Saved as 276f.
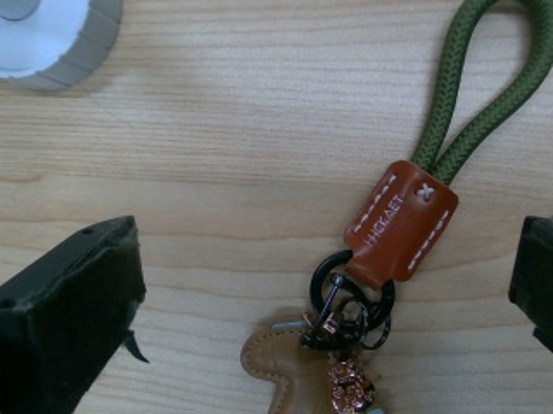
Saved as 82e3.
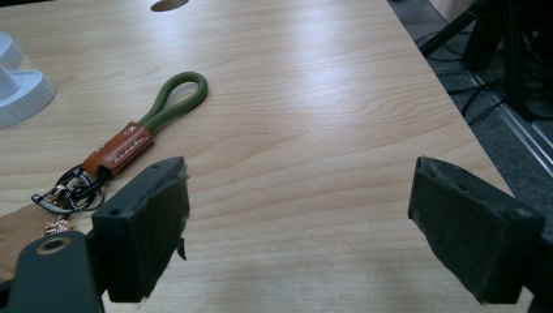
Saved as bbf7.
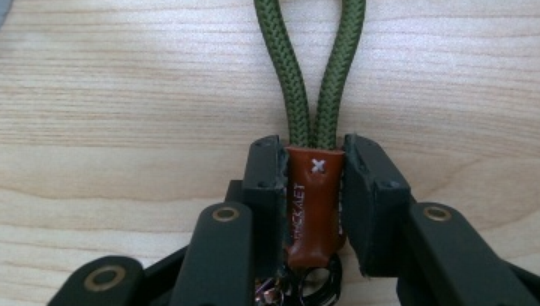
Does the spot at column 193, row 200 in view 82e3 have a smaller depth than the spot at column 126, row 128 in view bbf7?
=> No.
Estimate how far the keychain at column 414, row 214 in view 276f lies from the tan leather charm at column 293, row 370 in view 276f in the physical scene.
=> 65 millimetres.
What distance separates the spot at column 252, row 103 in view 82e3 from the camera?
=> 196 millimetres.
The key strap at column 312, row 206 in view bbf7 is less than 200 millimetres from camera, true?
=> Yes.
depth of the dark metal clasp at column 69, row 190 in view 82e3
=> 149 millimetres.
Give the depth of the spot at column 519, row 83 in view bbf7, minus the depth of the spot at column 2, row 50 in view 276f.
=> -27 millimetres.
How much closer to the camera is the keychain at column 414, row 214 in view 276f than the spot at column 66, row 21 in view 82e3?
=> 253 millimetres.
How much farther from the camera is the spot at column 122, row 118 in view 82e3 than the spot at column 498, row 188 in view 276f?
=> 87 millimetres.
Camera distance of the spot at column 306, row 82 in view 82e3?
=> 205 millimetres.
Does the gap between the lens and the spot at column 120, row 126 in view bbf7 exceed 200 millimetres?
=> No.
